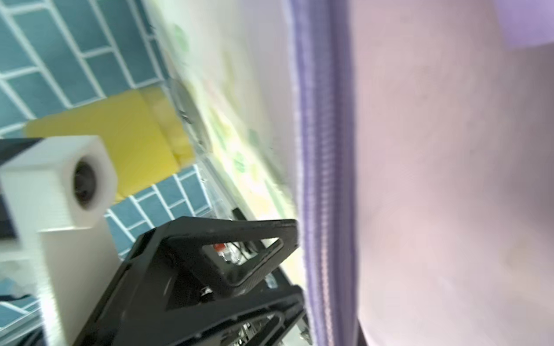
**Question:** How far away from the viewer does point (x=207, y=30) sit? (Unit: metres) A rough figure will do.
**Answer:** ~0.22 m.

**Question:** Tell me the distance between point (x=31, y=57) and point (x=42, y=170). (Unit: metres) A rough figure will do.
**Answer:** ~0.39 m.

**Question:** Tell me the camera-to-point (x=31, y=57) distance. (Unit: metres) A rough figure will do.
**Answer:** ~0.41 m.

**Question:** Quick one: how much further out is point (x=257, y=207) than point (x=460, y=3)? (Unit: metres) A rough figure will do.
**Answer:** ~0.29 m.

